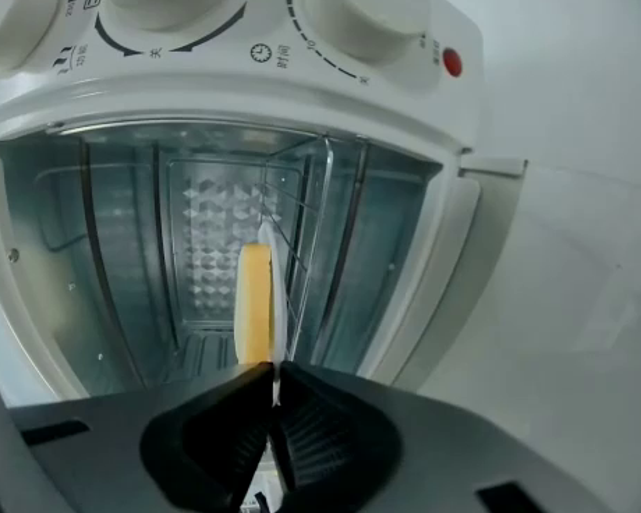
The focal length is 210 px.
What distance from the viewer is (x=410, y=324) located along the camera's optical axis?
0.13 meters

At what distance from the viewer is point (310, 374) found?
0.285 ft

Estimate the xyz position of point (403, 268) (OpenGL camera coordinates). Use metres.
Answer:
(0.050, -0.007, -0.127)

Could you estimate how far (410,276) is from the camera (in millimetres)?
123

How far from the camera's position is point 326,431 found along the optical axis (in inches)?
2.61

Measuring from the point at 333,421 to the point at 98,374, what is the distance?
0.19m

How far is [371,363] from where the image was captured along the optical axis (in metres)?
0.14

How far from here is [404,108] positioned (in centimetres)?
7.3

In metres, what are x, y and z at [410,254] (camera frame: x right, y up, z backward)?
(0.052, 0.001, -0.122)

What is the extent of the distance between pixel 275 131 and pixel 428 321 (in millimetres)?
138

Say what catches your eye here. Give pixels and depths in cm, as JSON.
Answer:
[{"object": "microwave", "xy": [244, 92], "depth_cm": 5.5}]

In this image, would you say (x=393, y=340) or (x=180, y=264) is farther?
(x=180, y=264)

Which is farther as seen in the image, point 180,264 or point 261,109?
point 180,264

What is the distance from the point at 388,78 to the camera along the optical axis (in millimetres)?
64

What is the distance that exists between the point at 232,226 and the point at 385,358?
0.26 meters

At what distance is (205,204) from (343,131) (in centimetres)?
25.5

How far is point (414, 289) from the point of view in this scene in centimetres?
12.3

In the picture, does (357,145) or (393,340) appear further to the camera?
(393,340)
